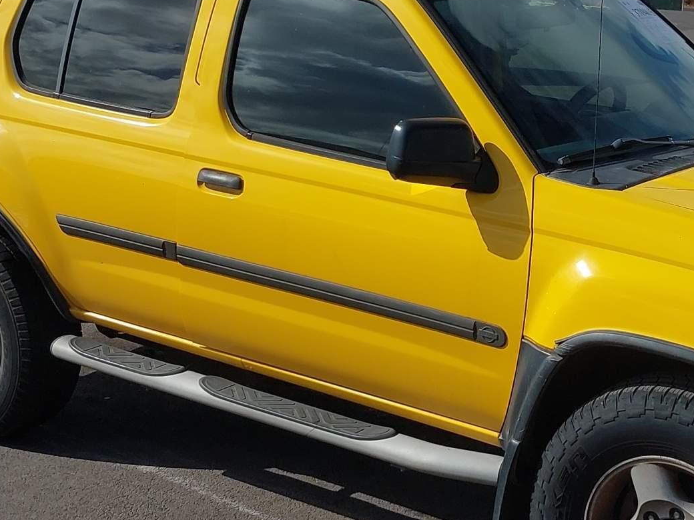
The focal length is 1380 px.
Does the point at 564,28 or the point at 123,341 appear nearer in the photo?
the point at 564,28

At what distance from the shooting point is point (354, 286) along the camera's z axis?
420cm

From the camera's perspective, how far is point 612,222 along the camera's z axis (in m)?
3.67

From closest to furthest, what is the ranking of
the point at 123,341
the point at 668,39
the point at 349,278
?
the point at 349,278 → the point at 668,39 → the point at 123,341

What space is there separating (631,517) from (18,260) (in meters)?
2.58

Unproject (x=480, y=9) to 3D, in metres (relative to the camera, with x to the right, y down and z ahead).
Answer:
(0.42, -0.79, 4.34)

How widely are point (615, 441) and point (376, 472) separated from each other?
69.1 inches

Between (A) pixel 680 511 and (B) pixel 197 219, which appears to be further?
(B) pixel 197 219

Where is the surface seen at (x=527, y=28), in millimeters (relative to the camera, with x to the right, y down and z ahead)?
(585, -753, 4435)

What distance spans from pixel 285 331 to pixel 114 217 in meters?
0.77

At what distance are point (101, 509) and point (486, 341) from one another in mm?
1674

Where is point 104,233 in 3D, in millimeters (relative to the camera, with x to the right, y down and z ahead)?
(-821, -92, 4846)

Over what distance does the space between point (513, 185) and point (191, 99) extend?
1268mm

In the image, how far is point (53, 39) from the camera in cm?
508

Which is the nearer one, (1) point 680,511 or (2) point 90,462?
(1) point 680,511

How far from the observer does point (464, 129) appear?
3.82m

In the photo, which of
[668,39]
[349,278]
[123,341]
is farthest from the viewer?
[123,341]

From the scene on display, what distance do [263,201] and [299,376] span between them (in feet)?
1.94

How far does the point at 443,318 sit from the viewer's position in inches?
158

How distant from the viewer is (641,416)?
3.52 m

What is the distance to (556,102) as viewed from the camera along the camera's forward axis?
4203mm

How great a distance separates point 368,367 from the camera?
428cm

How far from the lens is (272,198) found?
4.37 meters
